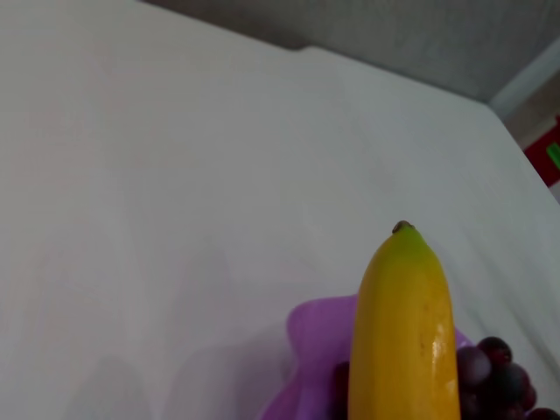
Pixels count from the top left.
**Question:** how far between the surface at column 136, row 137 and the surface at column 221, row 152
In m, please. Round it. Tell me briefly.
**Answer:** Roughly 0.07 meters in a straight line.

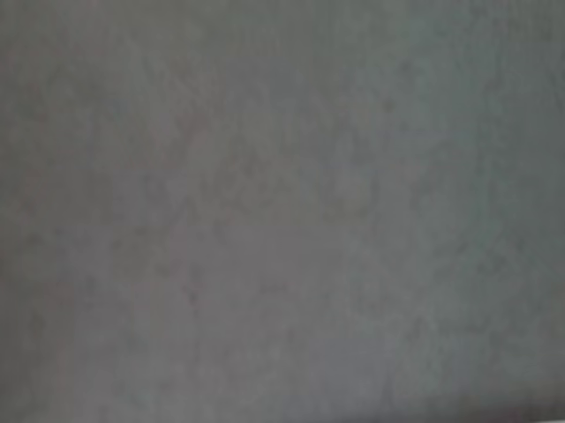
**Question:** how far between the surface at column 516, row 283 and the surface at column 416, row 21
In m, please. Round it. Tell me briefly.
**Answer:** Roughly 0.25 meters in a straight line.

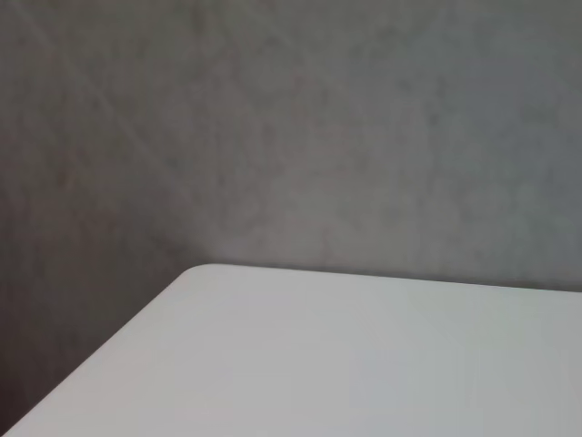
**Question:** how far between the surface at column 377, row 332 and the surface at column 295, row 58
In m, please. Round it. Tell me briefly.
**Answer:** Roughly 0.22 meters in a straight line.

